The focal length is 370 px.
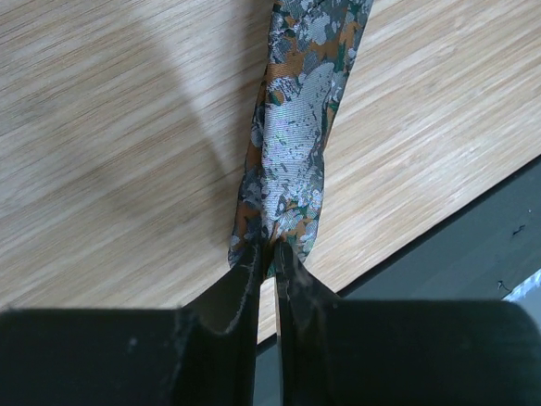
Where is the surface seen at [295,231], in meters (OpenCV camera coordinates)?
(0.010, 0.011, 0.145)

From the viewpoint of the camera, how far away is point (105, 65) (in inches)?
4.50

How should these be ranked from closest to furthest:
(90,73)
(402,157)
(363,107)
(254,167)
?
(90,73) < (254,167) < (363,107) < (402,157)

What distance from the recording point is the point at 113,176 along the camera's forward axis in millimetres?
131

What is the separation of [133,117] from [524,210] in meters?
0.25

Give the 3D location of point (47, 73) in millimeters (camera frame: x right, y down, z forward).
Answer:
(-67, -39, 109)

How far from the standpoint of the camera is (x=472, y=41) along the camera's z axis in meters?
0.17

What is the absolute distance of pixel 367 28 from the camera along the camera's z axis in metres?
0.14

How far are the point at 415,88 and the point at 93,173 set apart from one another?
0.14m

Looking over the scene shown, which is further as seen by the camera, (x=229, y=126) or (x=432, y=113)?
(x=432, y=113)

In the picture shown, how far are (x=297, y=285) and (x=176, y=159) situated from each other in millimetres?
71

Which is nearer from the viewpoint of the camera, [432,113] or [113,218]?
[113,218]

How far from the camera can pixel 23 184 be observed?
0.395 feet

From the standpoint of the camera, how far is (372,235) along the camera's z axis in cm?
19.9

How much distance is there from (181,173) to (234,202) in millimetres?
27

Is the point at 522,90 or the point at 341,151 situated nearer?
the point at 341,151

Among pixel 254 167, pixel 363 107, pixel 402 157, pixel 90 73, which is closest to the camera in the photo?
pixel 90 73

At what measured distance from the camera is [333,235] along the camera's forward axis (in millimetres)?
187

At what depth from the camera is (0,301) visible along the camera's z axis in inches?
5.29

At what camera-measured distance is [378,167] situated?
178mm

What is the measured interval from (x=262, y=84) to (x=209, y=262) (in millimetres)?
81

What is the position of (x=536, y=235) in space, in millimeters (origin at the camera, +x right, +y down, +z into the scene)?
(197, 24, 263)
